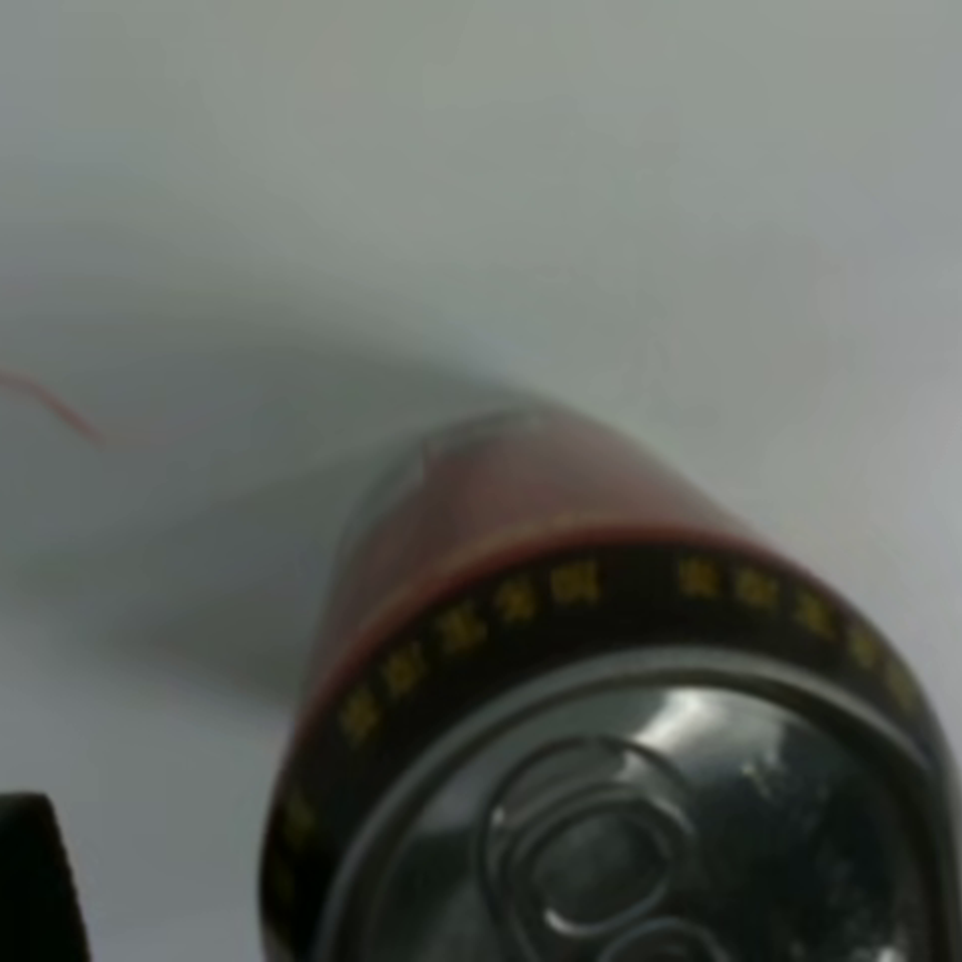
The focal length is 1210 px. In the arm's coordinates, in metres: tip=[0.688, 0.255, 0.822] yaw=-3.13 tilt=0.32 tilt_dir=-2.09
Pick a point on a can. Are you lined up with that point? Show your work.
Can: at (598, 730)
Where the gripper would land: (504, 610)
Error right in the picture: about -0.006 m (measured in the arm's xy plane; from this camera angle, the point appears right of the landing spot)
Error up in the picture: about 0.016 m (measured in the arm's xy plane; from this camera angle, the point appears below the landing spot)
Picture right, in the arm's axes = (cos(yaw), sin(yaw)) = (cos(-3.13), sin(-3.13)) = (-1.000, -0.012)
Picture up, in the arm's axes = (-sin(yaw), cos(yaw)) = (0.012, -1.000)
Move = error right * picture right + error up * picture up = -0.006 * (-1.000, -0.012) + 0.016 * (0.012, -1.000) = (0.006, -0.016) m
Target = tip + move = (0.688, 0.255) + (0.006, -0.016) = (0.694, 0.239) m
Length of the move = sqrt(0.006^2 + (-0.016)^2) = 0.017 m
Lined up (within 0.02 m)? 0.017 < 0.02, so yes
